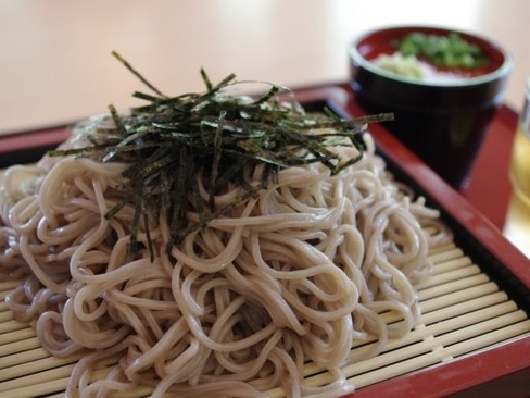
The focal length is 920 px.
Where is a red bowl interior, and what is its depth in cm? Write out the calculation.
Location: (395, 34)
Opposite edges: (357, 40), (505, 54)
Size in pixels = sqrt((505 - 357)^2 + (54 - 40)^2) = 149 px
Actual size: about 8.1 cm
Distance = focal length * actual size / size in pixels = 920 * 8.1 / 149 = 50.0 cm
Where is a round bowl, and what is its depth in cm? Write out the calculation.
Location: (431, 98)
Opposite edges: (351, 46), (486, 131)
Size in pixels = sqrt((486 - 351)^2 + (131 - 46)^2) = 160 px
Actual size: about 7.9 cm
Distance = focal length * actual size / size in pixels = 920 * 7.9 / 160 = 45.4 cm
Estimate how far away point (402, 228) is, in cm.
39.1
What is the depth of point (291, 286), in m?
0.36
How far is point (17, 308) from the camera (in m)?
0.37
